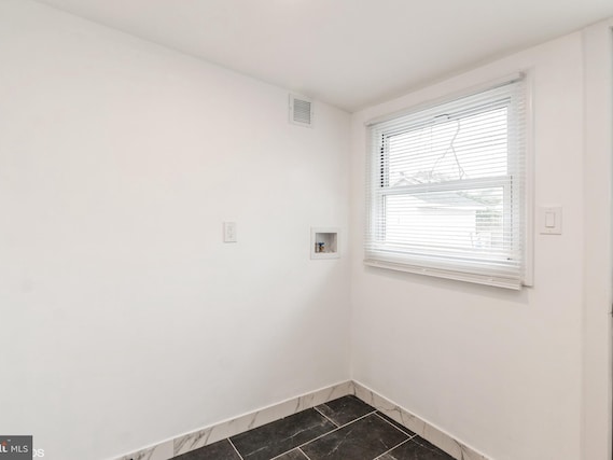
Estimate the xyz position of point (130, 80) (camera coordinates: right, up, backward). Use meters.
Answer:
(-0.92, 0.79, -1.63)

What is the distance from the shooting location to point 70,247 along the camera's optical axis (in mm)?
1479

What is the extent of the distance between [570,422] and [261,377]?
1.65 meters

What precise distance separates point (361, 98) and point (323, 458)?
2352 mm

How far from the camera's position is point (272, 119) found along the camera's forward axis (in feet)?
6.96

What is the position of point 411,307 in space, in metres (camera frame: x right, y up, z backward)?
(0.71, -0.53, -2.14)

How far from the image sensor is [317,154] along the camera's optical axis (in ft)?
7.76

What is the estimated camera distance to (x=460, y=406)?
6.09 ft

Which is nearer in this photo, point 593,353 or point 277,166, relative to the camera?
point 593,353

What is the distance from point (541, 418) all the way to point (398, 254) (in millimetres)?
1131

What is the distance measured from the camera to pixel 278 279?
2168 mm

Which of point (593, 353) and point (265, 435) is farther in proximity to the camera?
point (265, 435)

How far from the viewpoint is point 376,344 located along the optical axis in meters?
2.37

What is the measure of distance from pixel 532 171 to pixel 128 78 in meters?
2.12

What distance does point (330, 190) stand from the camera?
245 cm

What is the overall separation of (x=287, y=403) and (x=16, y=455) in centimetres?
143

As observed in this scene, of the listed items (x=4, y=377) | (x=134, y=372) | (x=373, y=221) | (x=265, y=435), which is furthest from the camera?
(x=373, y=221)

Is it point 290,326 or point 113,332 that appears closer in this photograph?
point 113,332

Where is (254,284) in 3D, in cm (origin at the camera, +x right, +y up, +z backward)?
(-34, -36, -206)

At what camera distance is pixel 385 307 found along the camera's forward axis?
231 cm

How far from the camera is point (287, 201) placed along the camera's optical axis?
221cm

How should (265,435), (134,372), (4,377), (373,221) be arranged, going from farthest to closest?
(373,221) → (265,435) → (134,372) → (4,377)

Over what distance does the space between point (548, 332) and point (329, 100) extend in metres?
1.97
